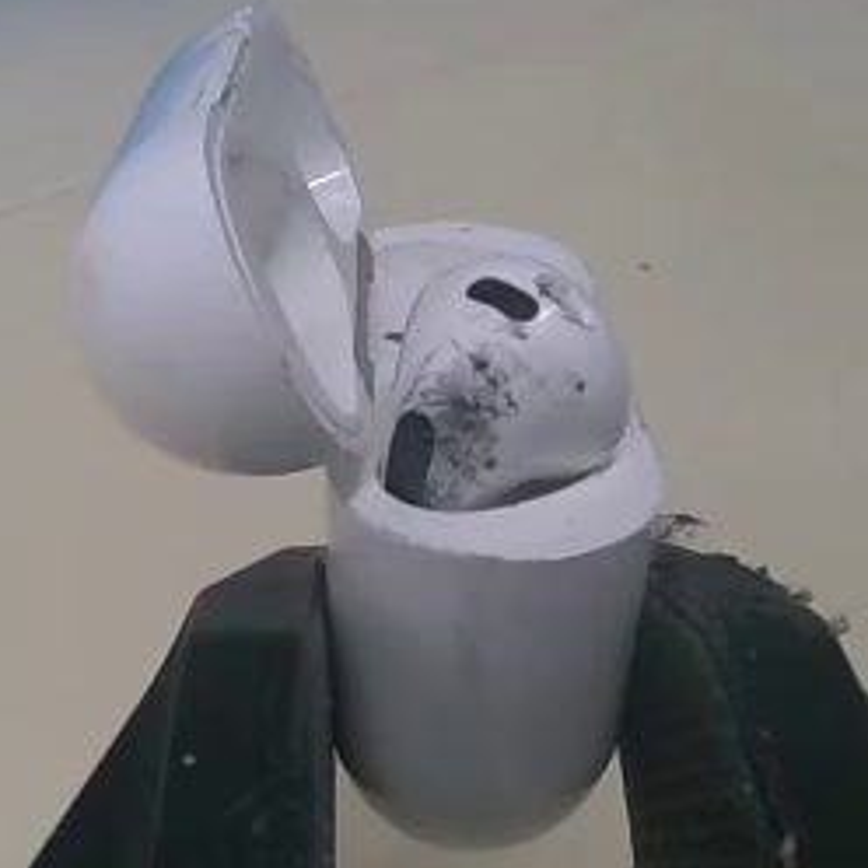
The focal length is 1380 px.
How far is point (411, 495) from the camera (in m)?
0.078
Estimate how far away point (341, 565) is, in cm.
8.1
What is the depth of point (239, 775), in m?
0.068
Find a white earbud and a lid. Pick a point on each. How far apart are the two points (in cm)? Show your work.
White earbud: at (509, 407), depth ≈ 7.6 cm
Lid: at (218, 285), depth ≈ 7.5 cm
Gap across the image ≈ 1.7 cm
Depth gap = 7.6 - 7.5 = 0.1 cm
Distance = sqrt(gap across the image^2 + depth gap^2) = sqrt(1.7^2 + 0.1^2) = 1.7 cm
